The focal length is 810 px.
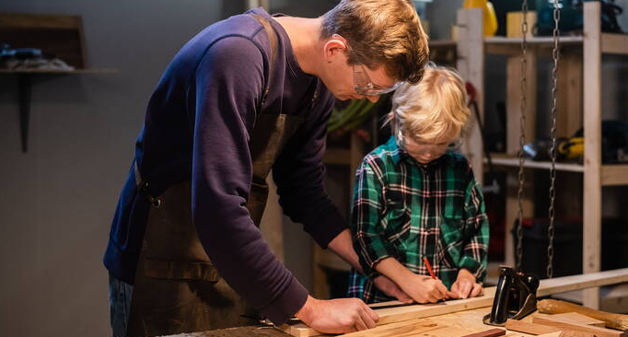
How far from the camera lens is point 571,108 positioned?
4571 millimetres

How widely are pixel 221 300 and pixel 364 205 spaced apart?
0.56 m

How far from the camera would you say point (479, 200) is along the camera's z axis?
8.39ft

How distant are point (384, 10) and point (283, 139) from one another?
1.53 ft

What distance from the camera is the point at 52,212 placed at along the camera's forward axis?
13.6ft

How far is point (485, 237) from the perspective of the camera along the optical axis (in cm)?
253

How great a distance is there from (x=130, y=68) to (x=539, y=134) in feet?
8.00

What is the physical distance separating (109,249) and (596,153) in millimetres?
2421

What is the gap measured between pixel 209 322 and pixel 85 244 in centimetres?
234

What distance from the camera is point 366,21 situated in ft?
5.85

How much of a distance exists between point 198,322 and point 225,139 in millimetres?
619

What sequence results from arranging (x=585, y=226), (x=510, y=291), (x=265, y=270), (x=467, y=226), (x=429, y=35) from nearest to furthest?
(x=265, y=270), (x=510, y=291), (x=467, y=226), (x=585, y=226), (x=429, y=35)

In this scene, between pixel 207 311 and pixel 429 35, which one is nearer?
pixel 207 311

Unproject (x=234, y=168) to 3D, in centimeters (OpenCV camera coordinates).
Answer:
(-17, 0, 170)

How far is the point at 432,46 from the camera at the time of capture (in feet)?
14.1

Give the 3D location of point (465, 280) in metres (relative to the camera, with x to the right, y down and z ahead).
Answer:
(0.44, 0.32, 2.34)

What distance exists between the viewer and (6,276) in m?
4.05

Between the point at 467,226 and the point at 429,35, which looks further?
the point at 429,35

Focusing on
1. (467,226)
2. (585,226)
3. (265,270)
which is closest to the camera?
(265,270)

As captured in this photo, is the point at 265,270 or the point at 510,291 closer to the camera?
the point at 265,270

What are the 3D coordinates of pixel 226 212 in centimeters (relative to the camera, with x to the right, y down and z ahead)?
(-18, 9, 168)

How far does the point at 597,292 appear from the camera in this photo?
12.2ft

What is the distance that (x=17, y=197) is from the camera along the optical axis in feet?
13.3
